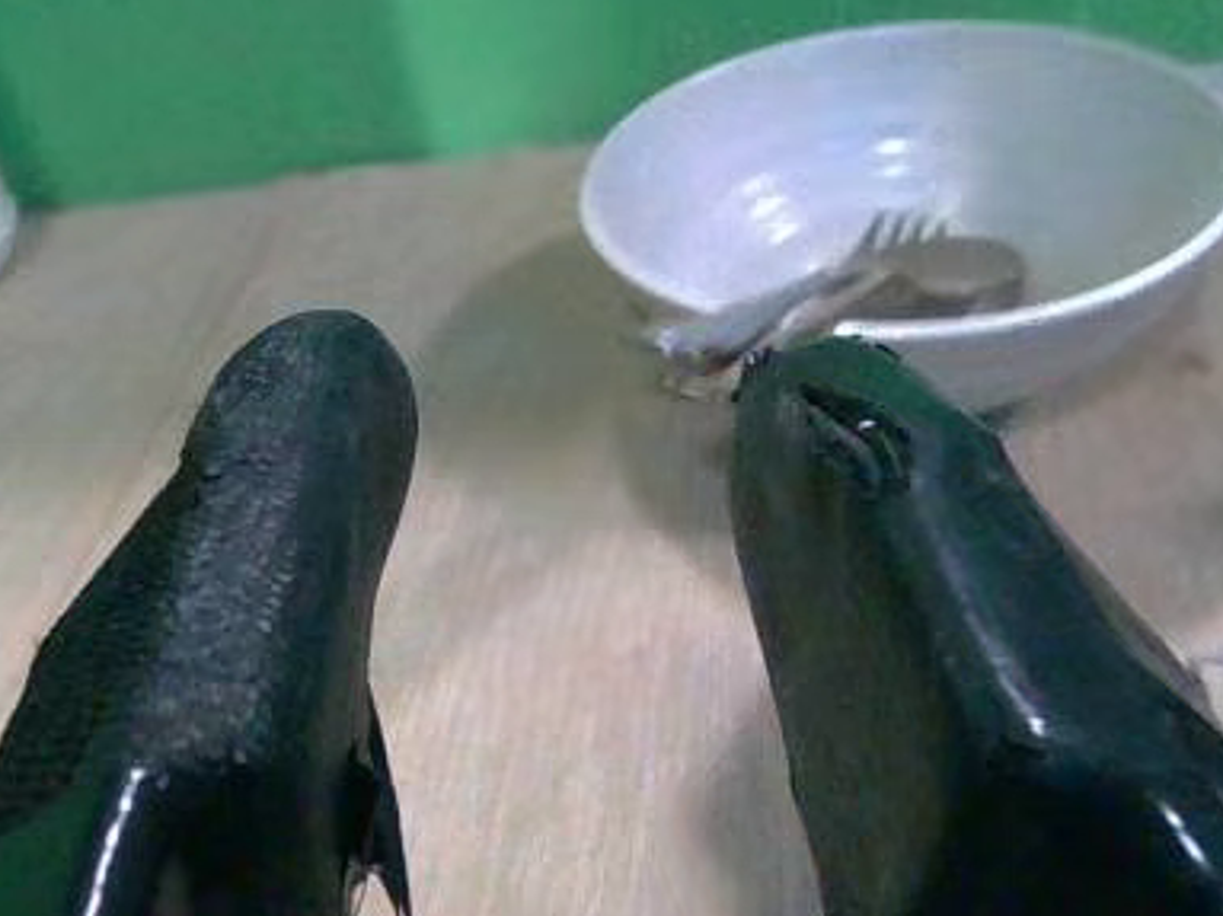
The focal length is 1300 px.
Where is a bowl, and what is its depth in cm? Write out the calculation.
Pixel: (930, 180)
Edges: (656, 96), (1199, 275)
Size in pixels = √((1199 - 656)² + (275 - 96)²) = 572 px
Real size ≈ 14.2 cm
Depth = focal length × real size / size in pixels = 1300 × 14.2 / 572 = 32.3 cm
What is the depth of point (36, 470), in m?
0.378
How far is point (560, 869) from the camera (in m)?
0.234
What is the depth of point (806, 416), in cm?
8.4
